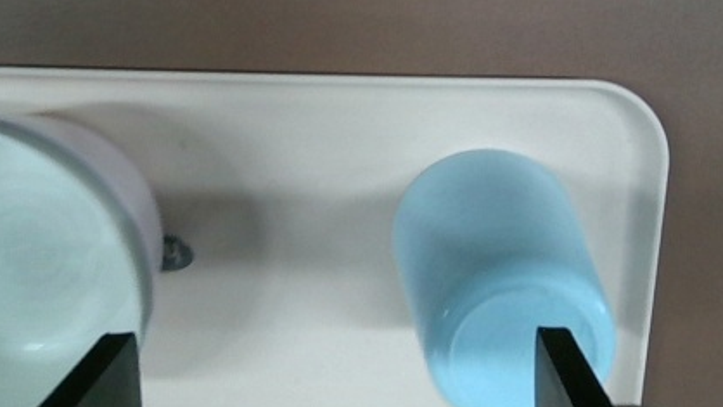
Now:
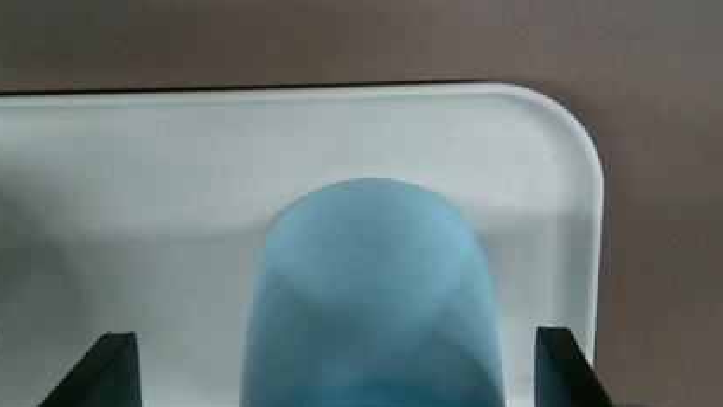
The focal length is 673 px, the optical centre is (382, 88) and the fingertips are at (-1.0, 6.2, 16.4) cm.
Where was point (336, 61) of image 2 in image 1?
[469, 58]
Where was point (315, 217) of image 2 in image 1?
[452, 174]
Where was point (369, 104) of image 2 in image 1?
[493, 92]
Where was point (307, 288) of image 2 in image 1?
[452, 222]
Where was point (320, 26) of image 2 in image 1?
[459, 32]
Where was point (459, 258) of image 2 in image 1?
[562, 208]
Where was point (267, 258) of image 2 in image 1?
[414, 203]
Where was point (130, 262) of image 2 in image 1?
[303, 204]
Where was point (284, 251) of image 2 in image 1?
[428, 198]
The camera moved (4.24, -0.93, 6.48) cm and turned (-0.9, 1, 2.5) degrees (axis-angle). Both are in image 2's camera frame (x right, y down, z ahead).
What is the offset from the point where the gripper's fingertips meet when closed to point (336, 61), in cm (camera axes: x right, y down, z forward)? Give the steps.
Match in image 1: (469, 58)
Lens distortion: small
With the camera's turn undone = (469, 58) rotated by (0.9, -1, -2.5) degrees = (456, 44)
Parallax in x = 456 - 336 = 120 px
Pixels from centre = 456 - 382 = 74 px
Depth = (focal length × move right - pixels from centre × move ahead) / parallax = (673 × 4.24 - 74 × 6.48) / 120 = (2853.52 - 479.52) / 120 = 2374 / 120 = 19.8 cm
Right of the camera = (x - centre x) × depth / focal length = (336 - 382) × 19.8 / 673 = -1.4 cm
Down from the camera = (y - centre y) × depth / focal length = (61 - 88) × 19.8 / 673 = -0.8 cm
From the fingertips = (right, down, depth) - fingertips = (-1.4, -0.8, 19.8) - (-1.0, 6.2, 16.4) = (-0.4, -7.0, 3.4) cm
Would closing now pinch that exact spot? no
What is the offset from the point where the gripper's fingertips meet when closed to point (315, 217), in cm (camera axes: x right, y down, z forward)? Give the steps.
Match in image 1: (452, 174)
Lens distortion: small
With the camera's turn undone = (452, 174) rotated by (0.9, -1, -2.5) degrees = (443, 160)
Parallax in x = 443 - 315 = 128 px
Pixels from centre = 443 - 382 = 61 px
Depth = (focal length × move right - pixels from centre × move ahead) / parallax = (673 × 4.24 - 61 × 6.48) / 128 = (2853.52 - 395.28) / 128 = 2458.24 / 128 = 19.2 cm
Right of the camera = (x - centre x) × depth / focal length = (315 - 382) × 19.2 / 673 = -1.9 cm
Down from the camera = (y - centre y) × depth / focal length = (217 - 88) × 19.2 / 673 = 3.7 cm
From the fingertips = (right, down, depth) - fingertips = (-1.9, 3.7, 19.2) - (-1.0, 6.2, 16.4) = (-0.9, -2.5, 2.8) cm
Would closing now pinch that exact spot? no
